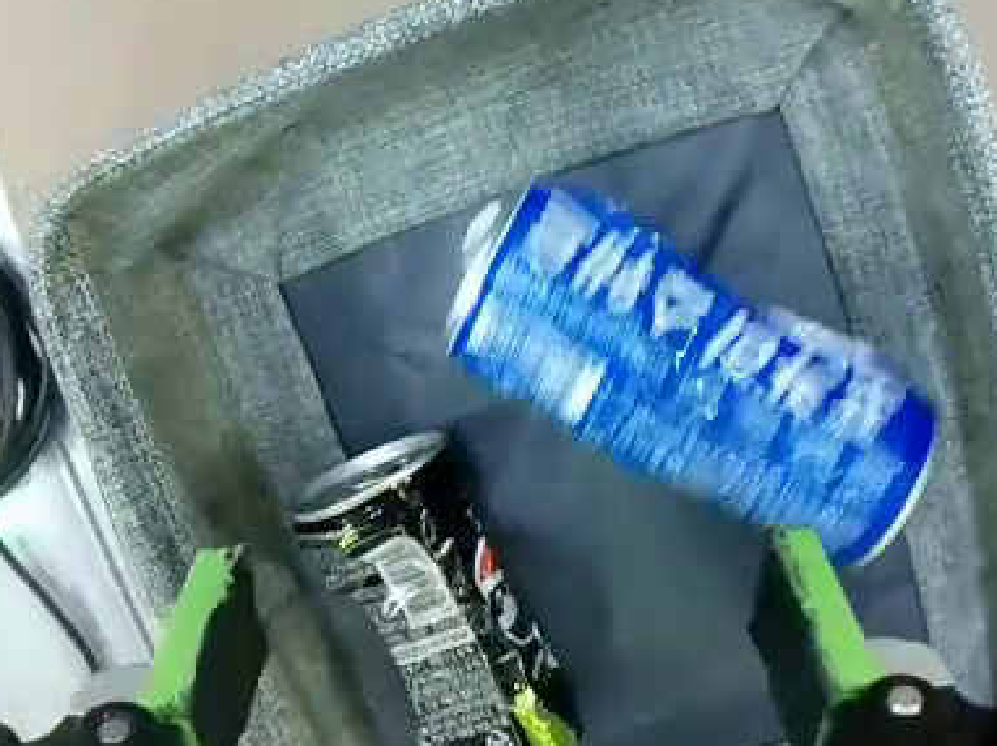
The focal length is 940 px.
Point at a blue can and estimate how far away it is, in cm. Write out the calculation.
Location: (692, 374)
Endpoints: (635, 470), (734, 293)
Span in pixels = √((734 - 635)² + (470 - 293)²) = 203 px
Real span ≈ 5.1 cm
Depth = focal length × real span / span in pixels = 940 × 5.1 / 203 = 23.6 cm
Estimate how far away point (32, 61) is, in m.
0.30
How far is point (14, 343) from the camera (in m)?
0.45
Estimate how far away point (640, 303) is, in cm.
22.3
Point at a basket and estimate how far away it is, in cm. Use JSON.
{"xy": [434, 92], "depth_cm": 26.0}
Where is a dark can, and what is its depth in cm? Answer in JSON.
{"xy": [434, 616], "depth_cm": 25.2}
